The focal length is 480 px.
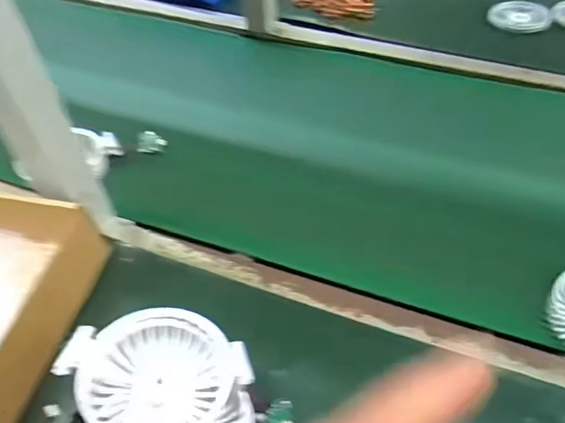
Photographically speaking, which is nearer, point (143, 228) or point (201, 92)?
point (143, 228)

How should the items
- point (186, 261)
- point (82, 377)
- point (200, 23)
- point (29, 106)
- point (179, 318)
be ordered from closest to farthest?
point (82, 377), point (179, 318), point (29, 106), point (186, 261), point (200, 23)

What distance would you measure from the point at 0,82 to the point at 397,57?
583mm

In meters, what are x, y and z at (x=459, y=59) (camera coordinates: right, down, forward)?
(0.272, -0.233, 0.729)

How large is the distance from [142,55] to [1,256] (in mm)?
479

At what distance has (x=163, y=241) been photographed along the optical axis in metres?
0.497

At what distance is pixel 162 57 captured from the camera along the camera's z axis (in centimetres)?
83.6

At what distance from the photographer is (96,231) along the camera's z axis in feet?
1.488

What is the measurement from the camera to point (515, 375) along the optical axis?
0.364 meters

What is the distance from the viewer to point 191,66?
0.845m

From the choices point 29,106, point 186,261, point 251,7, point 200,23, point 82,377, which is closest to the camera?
point 82,377

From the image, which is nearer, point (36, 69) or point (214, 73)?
point (36, 69)

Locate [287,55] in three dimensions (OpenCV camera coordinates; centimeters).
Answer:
(1.0, -26.4, 82.0)

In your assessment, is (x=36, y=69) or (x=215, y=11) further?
(x=215, y=11)

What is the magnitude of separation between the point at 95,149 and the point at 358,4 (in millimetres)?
478

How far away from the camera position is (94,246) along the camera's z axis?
1.493ft

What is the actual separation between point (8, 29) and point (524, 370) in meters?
0.469

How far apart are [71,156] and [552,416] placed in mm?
445

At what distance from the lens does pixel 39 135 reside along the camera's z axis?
0.400 meters

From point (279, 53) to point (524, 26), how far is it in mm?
386

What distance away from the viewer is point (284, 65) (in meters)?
0.833

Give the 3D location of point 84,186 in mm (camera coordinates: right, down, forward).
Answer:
(-183, -23, 459)

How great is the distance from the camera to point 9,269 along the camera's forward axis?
46.6 centimetres
